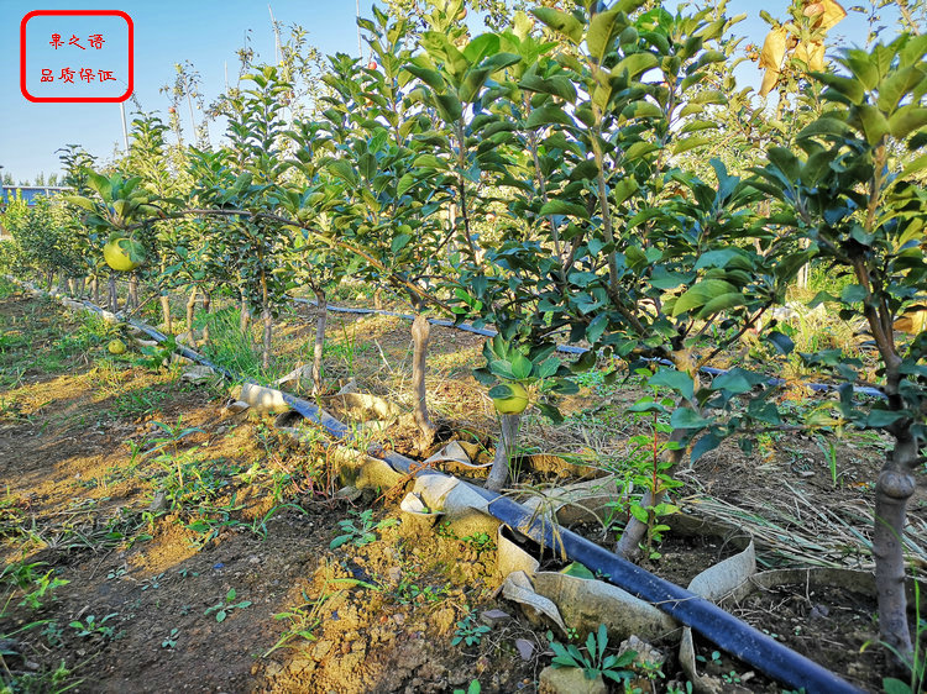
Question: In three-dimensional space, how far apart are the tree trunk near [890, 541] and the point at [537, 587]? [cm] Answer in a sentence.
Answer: The distance separating the tree trunk near [890, 541] and the point at [537, 587] is roughly 55.3 cm.

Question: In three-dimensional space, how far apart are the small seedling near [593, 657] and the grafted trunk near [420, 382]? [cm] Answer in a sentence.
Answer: The distance separating the small seedling near [593, 657] and the grafted trunk near [420, 382] is roughly 91.1 cm.

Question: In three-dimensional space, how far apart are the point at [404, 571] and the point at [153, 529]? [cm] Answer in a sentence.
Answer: The distance separating the point at [404, 571] and the point at [153, 529] is roughly 66.2 cm.

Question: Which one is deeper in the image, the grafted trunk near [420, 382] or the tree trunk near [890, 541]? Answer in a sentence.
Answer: From the camera's viewpoint, the farther of the tree trunk near [890, 541] and the grafted trunk near [420, 382] is the grafted trunk.

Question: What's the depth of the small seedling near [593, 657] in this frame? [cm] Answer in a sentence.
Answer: From the lens, the small seedling near [593, 657] is about 100.5 cm away.

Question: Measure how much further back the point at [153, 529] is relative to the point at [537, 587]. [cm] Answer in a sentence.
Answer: Along the optical axis, the point at [153, 529] is offset behind the point at [537, 587] by 38.7 cm.

